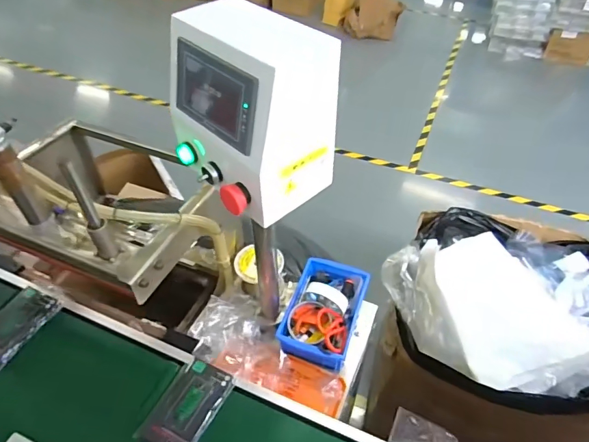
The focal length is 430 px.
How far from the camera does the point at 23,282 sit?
2.720 feet

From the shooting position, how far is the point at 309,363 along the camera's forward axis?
79.9 cm

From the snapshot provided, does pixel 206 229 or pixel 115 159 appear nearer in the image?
pixel 206 229

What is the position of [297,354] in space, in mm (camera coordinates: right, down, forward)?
(6, 241, 785)

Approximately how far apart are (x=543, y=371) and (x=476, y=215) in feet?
1.423

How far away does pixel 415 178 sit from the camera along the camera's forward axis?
222.2 centimetres

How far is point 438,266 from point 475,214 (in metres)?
0.285

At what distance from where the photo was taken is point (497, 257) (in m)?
1.069

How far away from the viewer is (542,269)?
1.156m

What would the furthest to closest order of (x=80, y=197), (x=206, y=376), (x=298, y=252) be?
(x=298, y=252)
(x=206, y=376)
(x=80, y=197)

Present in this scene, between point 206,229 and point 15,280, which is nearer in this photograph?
point 206,229

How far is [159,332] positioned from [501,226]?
949 mm

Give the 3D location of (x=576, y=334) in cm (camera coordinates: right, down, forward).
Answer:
(63.9, 25.7, 95.2)

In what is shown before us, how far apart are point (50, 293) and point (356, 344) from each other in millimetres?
581

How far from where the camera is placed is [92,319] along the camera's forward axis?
780 millimetres

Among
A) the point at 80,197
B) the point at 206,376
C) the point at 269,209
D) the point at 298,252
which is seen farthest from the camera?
the point at 298,252

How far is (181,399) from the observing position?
0.683 meters

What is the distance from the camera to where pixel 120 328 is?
77.7 centimetres

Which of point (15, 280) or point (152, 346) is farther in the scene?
point (15, 280)

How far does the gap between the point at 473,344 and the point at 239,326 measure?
0.518 meters

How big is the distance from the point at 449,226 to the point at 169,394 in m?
0.883

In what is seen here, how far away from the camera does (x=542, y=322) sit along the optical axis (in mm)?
977

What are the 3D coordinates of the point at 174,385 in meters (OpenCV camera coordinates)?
(-0.189, 0.261, 0.700)
